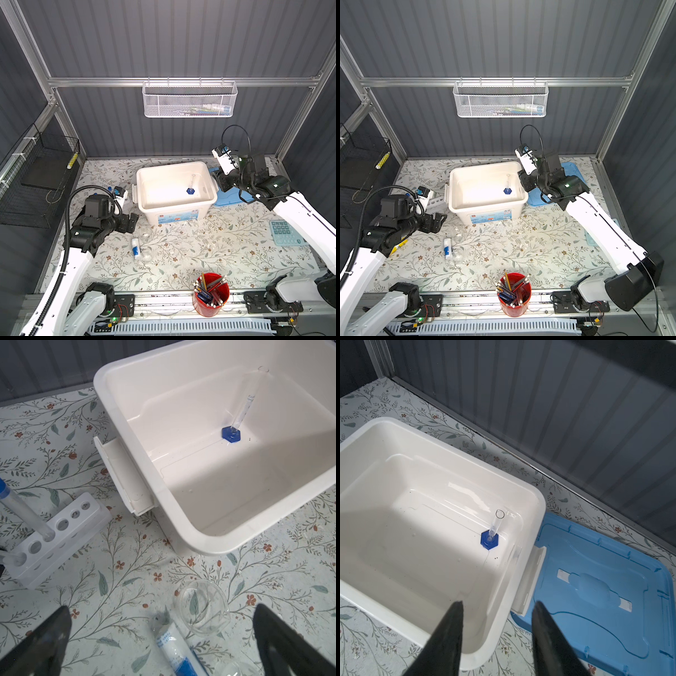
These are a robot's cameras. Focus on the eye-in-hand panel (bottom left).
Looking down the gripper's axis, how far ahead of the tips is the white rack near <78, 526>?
~17.3 centimetres

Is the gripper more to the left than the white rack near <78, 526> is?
no

